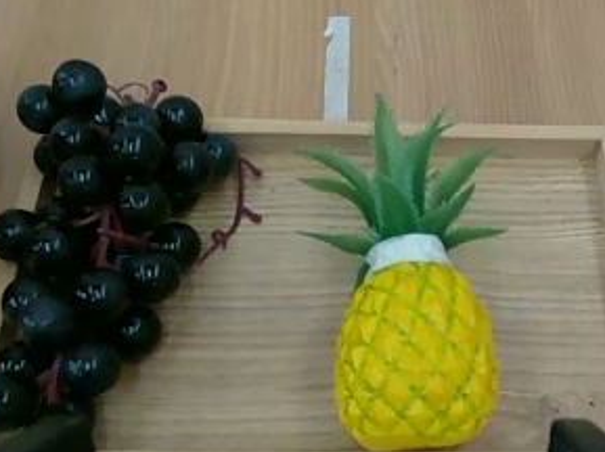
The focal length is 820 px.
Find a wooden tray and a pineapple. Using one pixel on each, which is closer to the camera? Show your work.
Wooden tray: at (229, 413), depth ≈ 31.2 cm
Pineapple: at (415, 373), depth ≈ 26.5 cm
Compare the depths: 26.5 < 31.2
Closer: pineapple
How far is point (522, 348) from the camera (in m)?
0.332
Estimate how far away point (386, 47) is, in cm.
42.9
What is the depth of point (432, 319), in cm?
27.3
